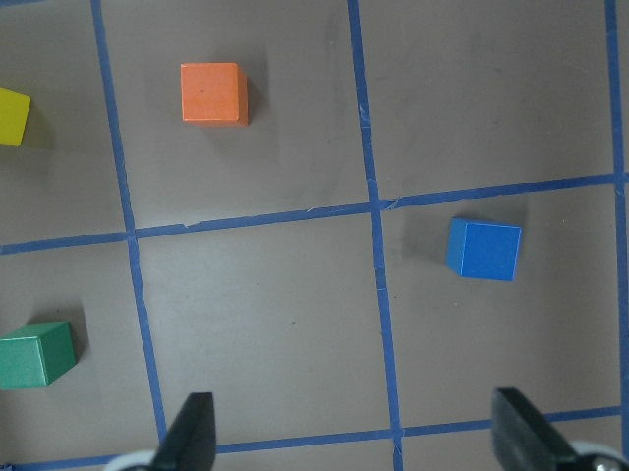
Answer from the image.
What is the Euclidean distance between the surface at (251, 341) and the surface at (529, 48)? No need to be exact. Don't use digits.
thirty-nine centimetres
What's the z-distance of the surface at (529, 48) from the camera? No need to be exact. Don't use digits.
forty-three centimetres
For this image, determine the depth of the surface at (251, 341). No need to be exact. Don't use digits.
forty-seven centimetres
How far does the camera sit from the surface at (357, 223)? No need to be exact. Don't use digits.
forty-five centimetres
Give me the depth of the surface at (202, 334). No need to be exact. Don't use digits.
forty-seven centimetres
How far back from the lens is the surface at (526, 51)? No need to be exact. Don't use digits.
forty-three centimetres
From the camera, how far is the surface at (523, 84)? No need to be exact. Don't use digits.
forty-three centimetres
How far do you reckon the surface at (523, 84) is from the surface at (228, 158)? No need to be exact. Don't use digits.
twenty-nine centimetres
